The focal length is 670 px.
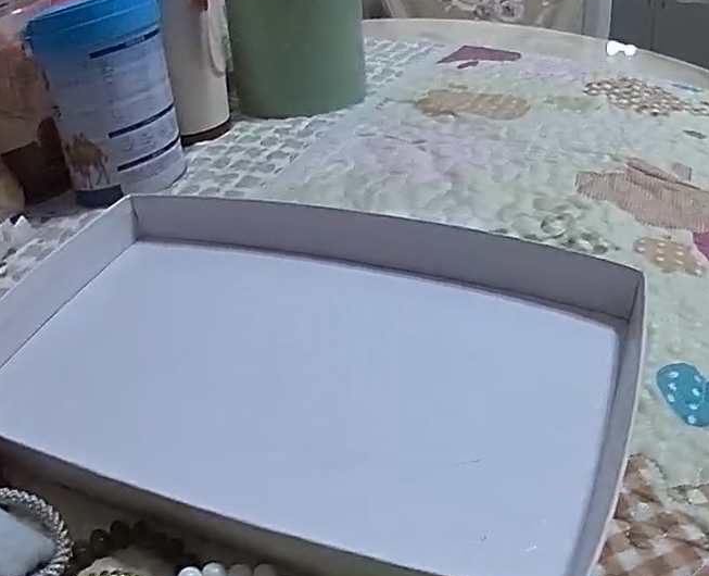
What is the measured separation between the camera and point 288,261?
418 mm

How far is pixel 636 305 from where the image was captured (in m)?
0.335

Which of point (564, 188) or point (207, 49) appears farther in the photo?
point (207, 49)

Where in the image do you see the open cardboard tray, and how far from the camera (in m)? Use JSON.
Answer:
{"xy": [295, 375], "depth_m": 0.327}

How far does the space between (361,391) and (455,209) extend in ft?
0.651

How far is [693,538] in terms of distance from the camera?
0.233 meters

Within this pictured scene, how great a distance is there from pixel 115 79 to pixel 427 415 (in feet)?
1.187

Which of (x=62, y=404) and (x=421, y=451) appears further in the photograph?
(x=62, y=404)

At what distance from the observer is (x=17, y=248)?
48.9 cm

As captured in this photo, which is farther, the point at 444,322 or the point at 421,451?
the point at 444,322

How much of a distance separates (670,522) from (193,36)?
526 mm

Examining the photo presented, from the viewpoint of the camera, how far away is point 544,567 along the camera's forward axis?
0.746 feet

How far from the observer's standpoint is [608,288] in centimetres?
34.8

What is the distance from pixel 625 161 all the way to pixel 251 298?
0.347 metres

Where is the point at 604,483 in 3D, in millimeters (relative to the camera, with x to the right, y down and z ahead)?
(99, 73, 243)

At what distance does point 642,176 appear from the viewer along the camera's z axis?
0.516 meters

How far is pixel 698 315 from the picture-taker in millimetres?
359

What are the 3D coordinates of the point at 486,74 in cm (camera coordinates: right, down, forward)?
(14.9, -26.0, 76.1)
